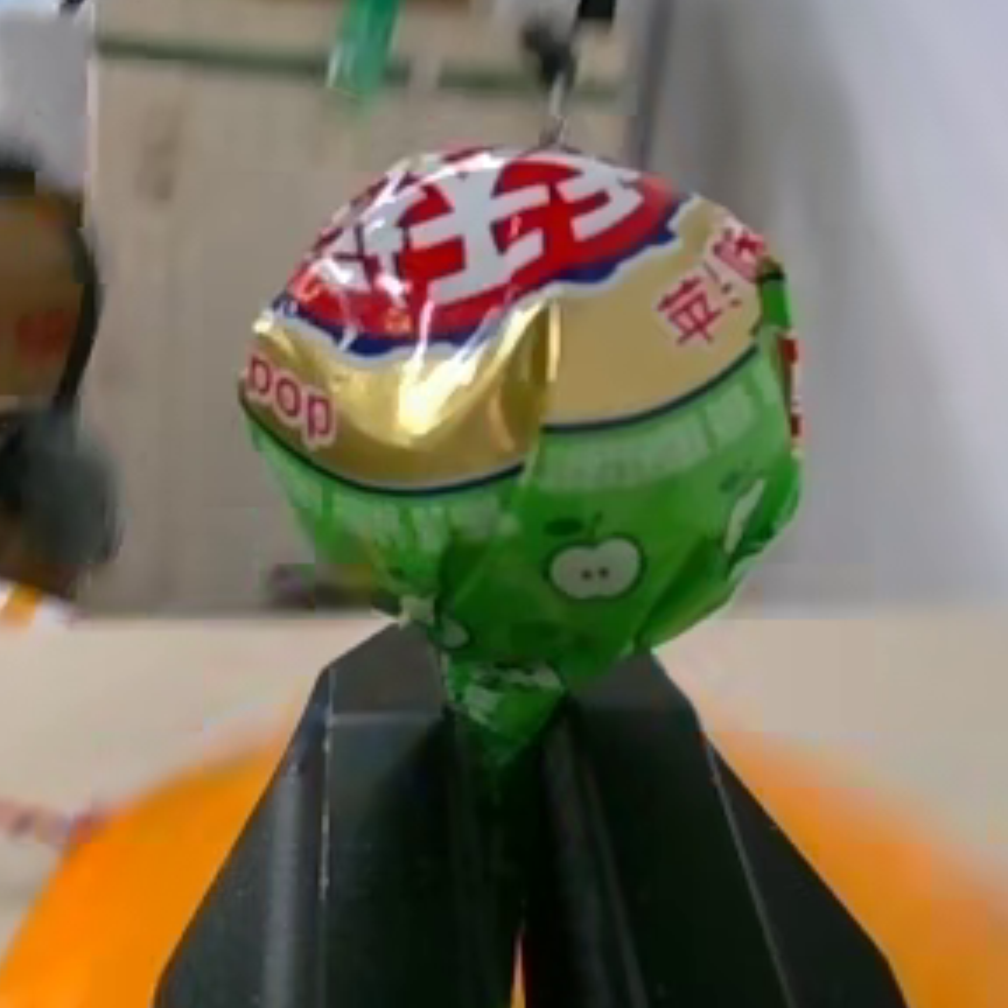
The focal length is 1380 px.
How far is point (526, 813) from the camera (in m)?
0.079
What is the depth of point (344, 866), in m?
0.069
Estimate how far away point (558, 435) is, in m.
0.067
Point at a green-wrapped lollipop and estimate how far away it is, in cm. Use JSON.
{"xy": [530, 407], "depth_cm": 6.7}
